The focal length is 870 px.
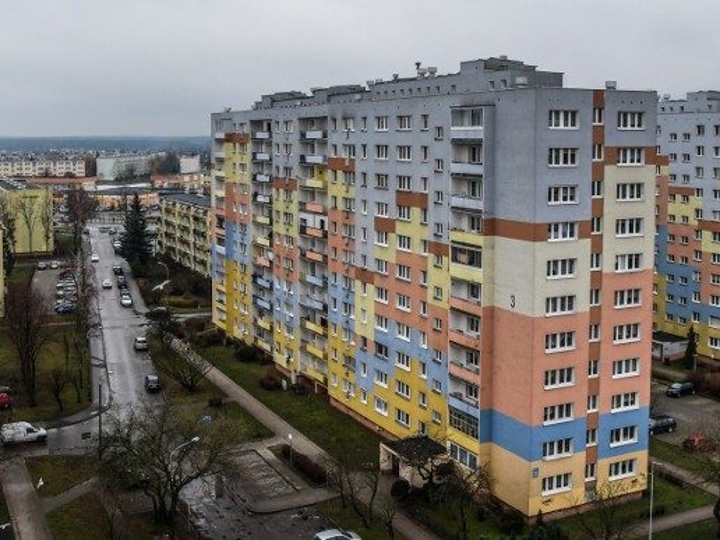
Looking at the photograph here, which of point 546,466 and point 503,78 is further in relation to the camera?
point 503,78

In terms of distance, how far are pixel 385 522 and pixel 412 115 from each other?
71.0ft

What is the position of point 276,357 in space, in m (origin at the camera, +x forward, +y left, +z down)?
(67.71, 6.42, 6.81)

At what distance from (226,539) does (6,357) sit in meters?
38.1

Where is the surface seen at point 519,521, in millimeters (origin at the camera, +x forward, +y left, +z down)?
(38368, -7083, 11137)

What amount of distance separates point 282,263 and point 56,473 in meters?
25.0

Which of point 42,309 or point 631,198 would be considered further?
point 42,309

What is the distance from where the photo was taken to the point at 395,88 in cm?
5998

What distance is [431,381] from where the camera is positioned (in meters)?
46.6

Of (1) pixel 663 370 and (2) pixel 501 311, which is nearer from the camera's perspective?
(2) pixel 501 311

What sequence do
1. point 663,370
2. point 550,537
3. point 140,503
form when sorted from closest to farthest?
point 550,537 → point 140,503 → point 663,370

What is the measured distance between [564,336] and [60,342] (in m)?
50.5

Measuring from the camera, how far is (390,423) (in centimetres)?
5103

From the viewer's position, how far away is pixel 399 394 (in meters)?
49.9

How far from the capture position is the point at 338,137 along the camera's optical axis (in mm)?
56334

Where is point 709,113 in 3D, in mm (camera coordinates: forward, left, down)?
(67324, -27398, -12258)

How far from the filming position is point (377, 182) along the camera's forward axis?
5184cm

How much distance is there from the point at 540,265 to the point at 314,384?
89.5 feet

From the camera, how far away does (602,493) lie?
3966cm

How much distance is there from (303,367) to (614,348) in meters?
27.5

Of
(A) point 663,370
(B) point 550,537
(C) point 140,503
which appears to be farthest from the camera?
(A) point 663,370

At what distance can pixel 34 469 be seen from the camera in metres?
46.5

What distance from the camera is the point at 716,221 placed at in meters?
68.4
